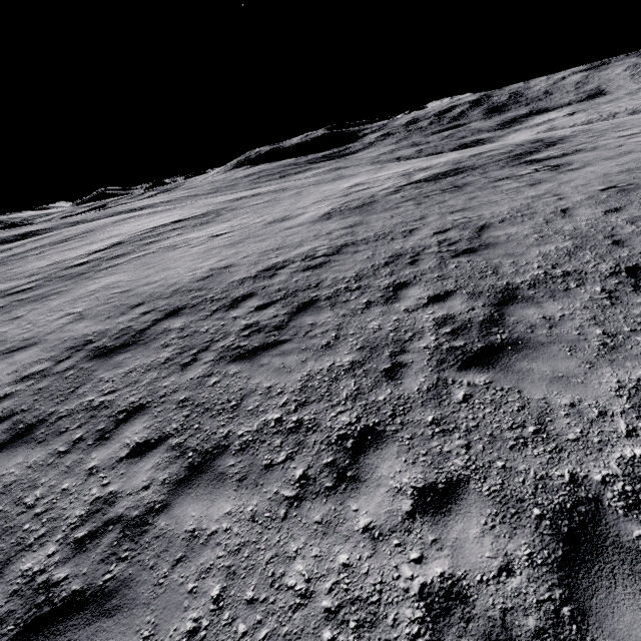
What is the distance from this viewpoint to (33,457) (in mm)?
5207

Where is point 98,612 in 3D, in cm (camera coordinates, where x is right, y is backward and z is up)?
(-214, -309, -281)

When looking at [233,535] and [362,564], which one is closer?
[362,564]

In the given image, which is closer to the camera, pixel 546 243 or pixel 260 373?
pixel 260 373

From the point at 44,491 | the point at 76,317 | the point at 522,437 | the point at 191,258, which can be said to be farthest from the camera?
the point at 191,258

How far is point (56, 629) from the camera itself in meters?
3.05

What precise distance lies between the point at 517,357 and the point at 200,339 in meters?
6.20

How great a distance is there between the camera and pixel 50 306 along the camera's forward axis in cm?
1266

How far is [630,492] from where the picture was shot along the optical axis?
293cm

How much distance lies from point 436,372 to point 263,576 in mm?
3280

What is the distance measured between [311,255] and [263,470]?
7694 millimetres

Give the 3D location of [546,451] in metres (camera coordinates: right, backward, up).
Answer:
(2.40, -3.41, -1.39)

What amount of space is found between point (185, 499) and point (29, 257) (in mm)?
36800

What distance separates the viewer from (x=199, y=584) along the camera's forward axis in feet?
10.1

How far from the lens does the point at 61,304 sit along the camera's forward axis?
1253 cm

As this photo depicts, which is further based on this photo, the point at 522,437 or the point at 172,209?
the point at 172,209

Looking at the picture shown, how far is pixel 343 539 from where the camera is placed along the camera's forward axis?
10.3ft

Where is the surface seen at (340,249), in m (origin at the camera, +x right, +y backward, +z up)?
(0.64, -10.45, 2.30)

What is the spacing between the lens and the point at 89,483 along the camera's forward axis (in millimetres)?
4477

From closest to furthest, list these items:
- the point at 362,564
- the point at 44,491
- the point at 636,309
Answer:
the point at 362,564 < the point at 44,491 < the point at 636,309

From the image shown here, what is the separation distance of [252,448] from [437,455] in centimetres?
235

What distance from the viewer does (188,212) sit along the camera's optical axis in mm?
32750

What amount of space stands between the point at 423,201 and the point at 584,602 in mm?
13821
